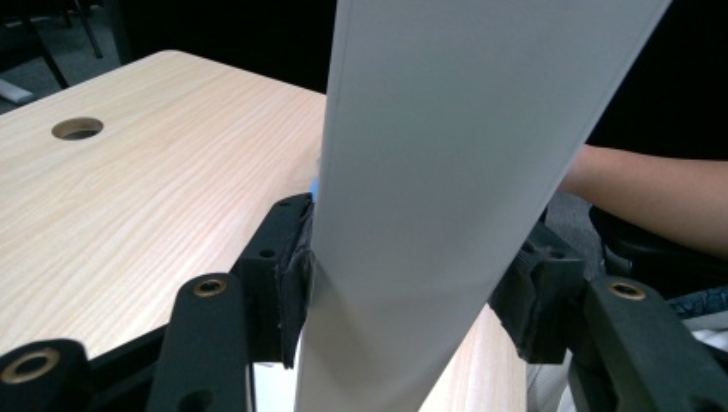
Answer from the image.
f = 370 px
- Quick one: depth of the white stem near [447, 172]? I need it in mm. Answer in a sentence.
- The camera sees the white stem near [447, 172] at a depth of 69 mm.
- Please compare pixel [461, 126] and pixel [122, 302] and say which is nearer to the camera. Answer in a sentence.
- The nearer to the camera, of pixel [461, 126] and pixel [122, 302], is pixel [461, 126].
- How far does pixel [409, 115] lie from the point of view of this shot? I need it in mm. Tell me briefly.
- The camera depth at pixel [409, 115] is 64 mm.
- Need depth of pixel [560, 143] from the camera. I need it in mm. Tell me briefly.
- The camera sees pixel [560, 143] at a depth of 64 mm.
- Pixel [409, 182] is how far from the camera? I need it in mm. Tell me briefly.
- Measured from the camera, pixel [409, 182] is 71 mm away.
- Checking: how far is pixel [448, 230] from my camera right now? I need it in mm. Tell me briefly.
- The range from the camera to pixel [448, 230] is 76 mm.
